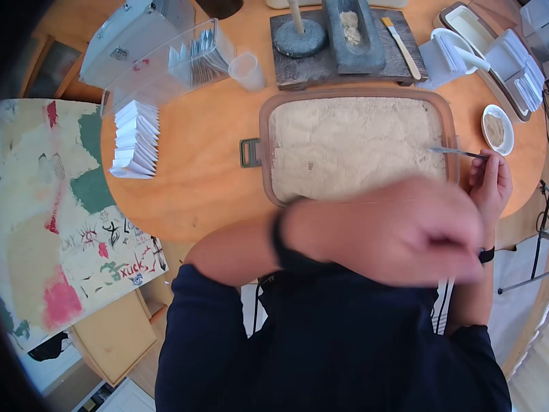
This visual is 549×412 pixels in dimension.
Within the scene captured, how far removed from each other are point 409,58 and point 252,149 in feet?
0.886

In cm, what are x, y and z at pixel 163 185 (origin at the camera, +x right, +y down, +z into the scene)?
(-21.5, -3.9, 36.4)

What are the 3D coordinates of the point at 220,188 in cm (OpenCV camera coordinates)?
(-8.7, -2.8, 33.5)

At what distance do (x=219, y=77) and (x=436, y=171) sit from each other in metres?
0.385

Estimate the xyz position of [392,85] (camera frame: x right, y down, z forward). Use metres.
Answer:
(0.175, -0.191, 0.252)

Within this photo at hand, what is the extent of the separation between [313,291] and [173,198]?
0.287 metres

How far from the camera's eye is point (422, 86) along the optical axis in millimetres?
235

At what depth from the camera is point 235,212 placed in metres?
0.341

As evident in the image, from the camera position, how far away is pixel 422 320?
0.225 m

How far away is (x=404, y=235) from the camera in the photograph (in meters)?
0.103

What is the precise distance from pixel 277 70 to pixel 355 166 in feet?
0.583

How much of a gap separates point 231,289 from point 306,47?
340 mm

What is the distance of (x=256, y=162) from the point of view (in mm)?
285

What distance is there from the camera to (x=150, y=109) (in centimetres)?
32.5

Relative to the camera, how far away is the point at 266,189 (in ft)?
0.956

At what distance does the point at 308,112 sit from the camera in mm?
285

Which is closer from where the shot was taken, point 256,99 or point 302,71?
point 302,71

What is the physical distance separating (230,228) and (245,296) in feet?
0.593

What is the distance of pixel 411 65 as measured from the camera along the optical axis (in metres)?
0.204
